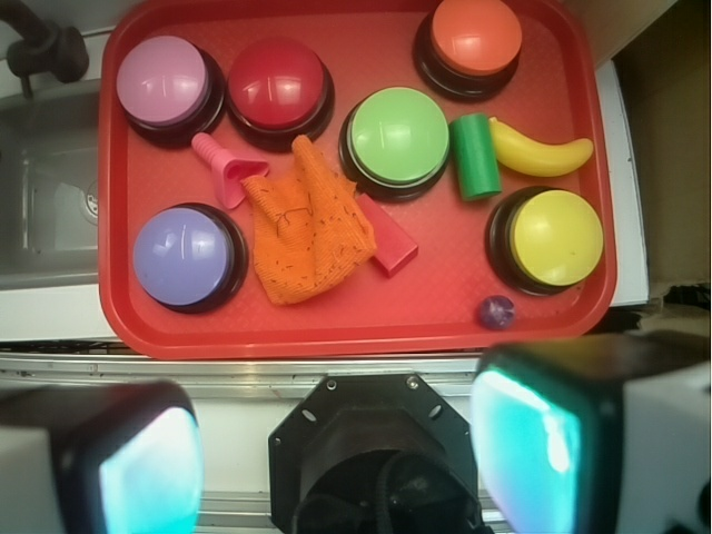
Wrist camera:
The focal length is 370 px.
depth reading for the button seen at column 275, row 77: 10.1 inches.
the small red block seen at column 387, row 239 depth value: 10.7 inches.
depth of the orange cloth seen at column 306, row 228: 10.5 inches.
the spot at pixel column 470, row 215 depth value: 11.5 inches.
